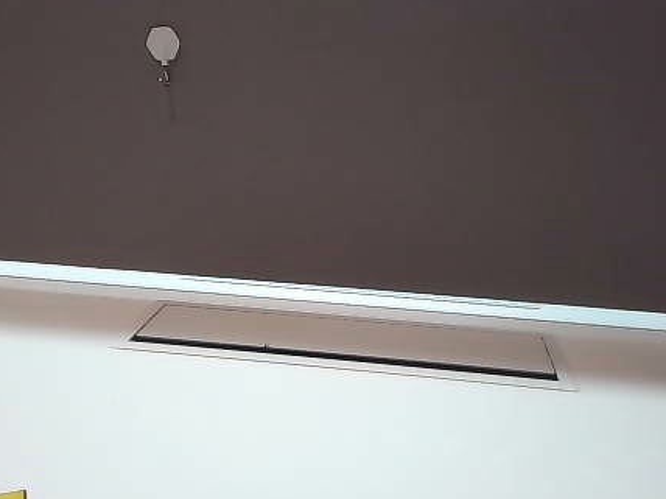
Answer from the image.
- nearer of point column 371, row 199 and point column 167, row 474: point column 167, row 474
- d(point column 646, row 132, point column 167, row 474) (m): 0.495
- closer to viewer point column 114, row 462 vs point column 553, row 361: point column 114, row 462
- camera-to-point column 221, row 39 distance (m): 0.657
